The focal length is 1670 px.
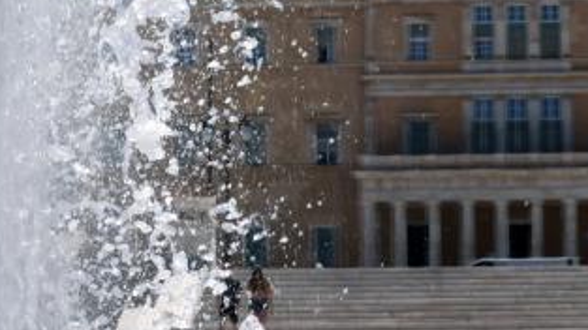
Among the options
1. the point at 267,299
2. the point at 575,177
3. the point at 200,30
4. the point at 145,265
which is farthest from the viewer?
the point at 575,177

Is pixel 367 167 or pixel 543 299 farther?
pixel 367 167

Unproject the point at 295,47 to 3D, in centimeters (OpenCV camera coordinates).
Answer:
(6, -353, 5050)

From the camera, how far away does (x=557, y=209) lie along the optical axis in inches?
1837

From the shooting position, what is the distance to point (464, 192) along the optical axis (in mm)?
46162

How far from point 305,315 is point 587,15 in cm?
2585

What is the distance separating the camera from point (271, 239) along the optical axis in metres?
47.8

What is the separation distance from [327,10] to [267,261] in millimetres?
7718

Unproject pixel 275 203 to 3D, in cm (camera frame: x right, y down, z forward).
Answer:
(-56, 114, 4965)

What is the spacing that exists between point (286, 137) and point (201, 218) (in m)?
20.8

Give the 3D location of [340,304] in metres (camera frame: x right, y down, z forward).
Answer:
(0.69, 2.05, 24.39)

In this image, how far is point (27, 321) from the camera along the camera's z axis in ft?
21.8

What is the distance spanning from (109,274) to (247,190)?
22986 mm

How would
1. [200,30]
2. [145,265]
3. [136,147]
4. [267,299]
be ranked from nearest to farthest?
[136,147]
[267,299]
[145,265]
[200,30]

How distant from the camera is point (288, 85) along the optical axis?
51.8m

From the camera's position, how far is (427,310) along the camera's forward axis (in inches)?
943

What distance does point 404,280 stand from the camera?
25.8 metres

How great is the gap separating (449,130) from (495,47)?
2692 millimetres

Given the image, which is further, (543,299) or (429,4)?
(429,4)

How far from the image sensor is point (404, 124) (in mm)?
47444

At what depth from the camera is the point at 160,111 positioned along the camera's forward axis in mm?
7908

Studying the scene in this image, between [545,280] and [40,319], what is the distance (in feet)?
58.9

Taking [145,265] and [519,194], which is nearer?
[145,265]
